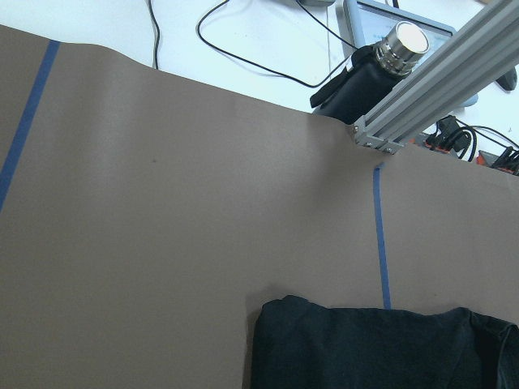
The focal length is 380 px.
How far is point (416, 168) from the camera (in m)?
0.531
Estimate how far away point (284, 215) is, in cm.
42.0
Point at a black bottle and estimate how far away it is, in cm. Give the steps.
Position in the image: (377, 66)
Edge pixels: (352, 54), (388, 93)
Apparent span = √((388 - 352)² + (93 - 54)²) = 53 px
True span ≈ 6.5 cm
Depth = focal length · true span / apparent span = 380 · 6.5 / 53 = 46.6 cm
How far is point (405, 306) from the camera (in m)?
0.436
